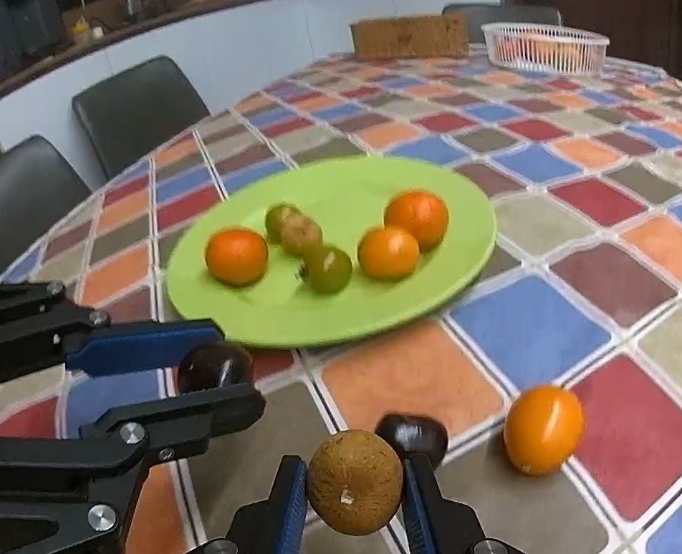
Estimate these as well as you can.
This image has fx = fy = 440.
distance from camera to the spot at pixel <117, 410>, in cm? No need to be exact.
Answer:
About 11 cm
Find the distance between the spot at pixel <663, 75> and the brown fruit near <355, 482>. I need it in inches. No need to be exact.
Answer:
About 43 in
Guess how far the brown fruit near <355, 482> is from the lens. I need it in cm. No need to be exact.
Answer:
About 10 cm
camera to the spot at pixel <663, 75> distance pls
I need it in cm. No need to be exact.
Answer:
About 74 cm
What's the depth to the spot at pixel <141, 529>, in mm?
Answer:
About 157 mm
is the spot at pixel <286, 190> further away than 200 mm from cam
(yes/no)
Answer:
Yes
